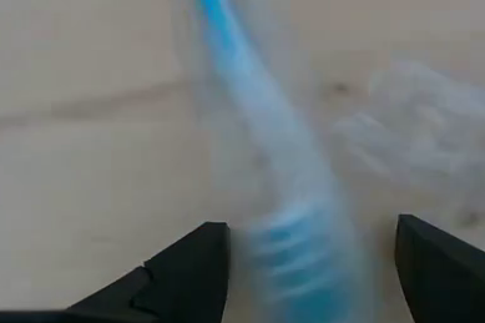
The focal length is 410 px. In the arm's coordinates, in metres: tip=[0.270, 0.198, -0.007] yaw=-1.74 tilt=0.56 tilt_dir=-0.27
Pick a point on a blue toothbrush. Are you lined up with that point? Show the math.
Blue toothbrush: at (306, 269)
Where the gripper would land: (311, 229)
Offset right in the picture ≈ -0.001 m
Offset up in the picture ≈ -0.010 m
Picture right, in the arm's axes = (cos(yaw), sin(yaw)) = (cos(-1.74), sin(-1.74)) = (-0.168, -0.986)
Picture up, in the arm's axes = (-sin(yaw), cos(yaw)) = (0.986, -0.168)
Move = offset right × picture right + offset up × picture up = -0.001 × (-0.168, -0.986) + (-0.010) × (0.986, -0.168) = (-0.010, 0.003) m
Goal = tip + move = (0.270, 0.198) + (-0.010, 0.003) = (0.260, 0.201) m
Length of the move = √((-0.010)² + 0.003²) = 0.010 m
Lined up (within 0.02 m)? 0.010 < 0.02, so yes
